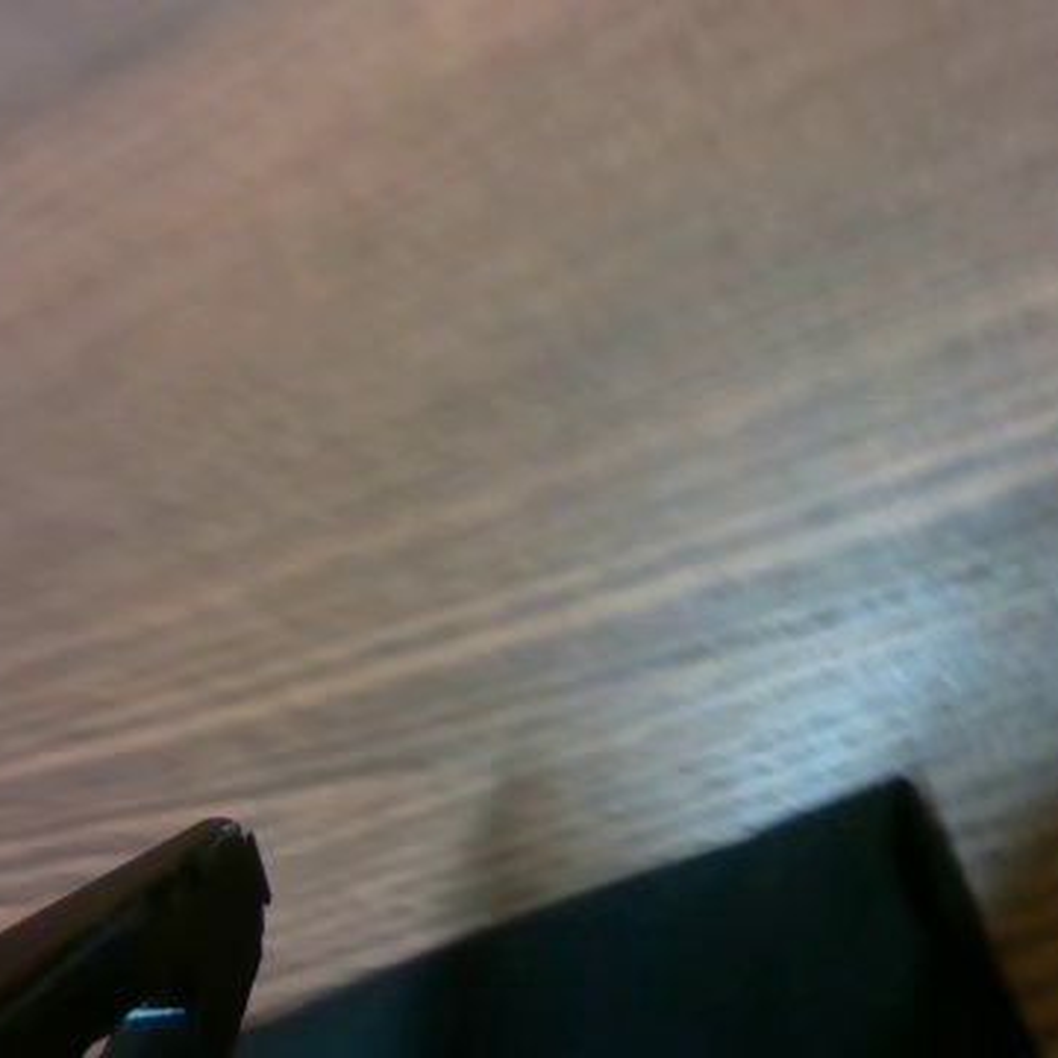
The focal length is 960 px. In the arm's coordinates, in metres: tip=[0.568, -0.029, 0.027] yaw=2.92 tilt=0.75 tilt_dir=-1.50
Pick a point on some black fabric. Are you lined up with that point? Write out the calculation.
Black fabric: pixel (792, 944)
Going straight down, the gripper lands at: (738, 858)
Gap right in the picture ≈ 0.007 m
Gap up in the picture ≈ -0.011 m
Picture right, in the arm's axes = (cos(yaw), sin(yaw)) = (cos(2.92), sin(2.92)) = (-0.976, 0.220)
Picture up, in the arm's axes = (-sin(yaw), cos(yaw)) = (-0.220, -0.976)
Move = gap right × picture right + gap up × picture up = 0.007 × (-0.976, 0.220) + (-0.011) × (-0.220, -0.976) = (-0.004, 0.012) m
Goal = tip + move = (0.568, -0.029) + (-0.004, 0.012) = (0.564, -0.017) m
Length of the move = √((-0.004)² + 0.012²) = 0.013 m
Lined up (within 0.02 m)? 0.013 < 0.02, so yes
